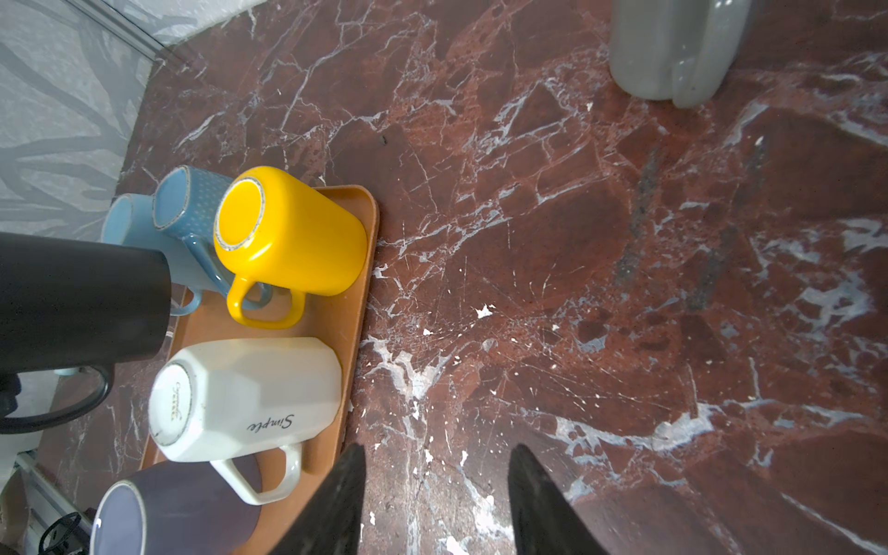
(1) Were the yellow mug located at (288, 239) moved across to the gripper's other side, would it appear left of the gripper in the image?
Solution: no
(2) If the robot clears objects from right to left in the image, which does it pick first, the yellow mug located at (288, 239) or the black mug located at (84, 295)?
Solution: the yellow mug
(3) Is the pale blue mug located at (189, 193) closer to the left or right edge of the photo?
Solution: left
